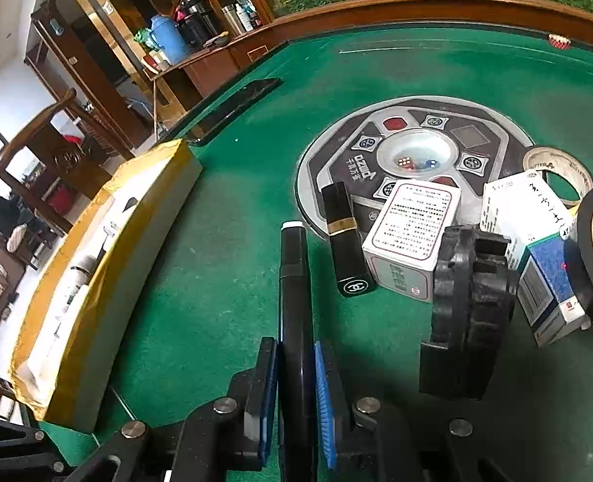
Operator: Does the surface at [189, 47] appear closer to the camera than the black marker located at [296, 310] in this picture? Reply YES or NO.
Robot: NO
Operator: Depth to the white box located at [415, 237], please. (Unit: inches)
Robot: 4.9 in
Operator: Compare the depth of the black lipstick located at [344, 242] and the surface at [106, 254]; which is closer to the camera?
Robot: the black lipstick located at [344, 242]
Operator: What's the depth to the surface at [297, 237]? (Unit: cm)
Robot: 15.5 cm
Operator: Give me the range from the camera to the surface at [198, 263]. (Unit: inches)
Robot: 8.7 in
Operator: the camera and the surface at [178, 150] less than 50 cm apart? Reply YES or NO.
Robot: YES
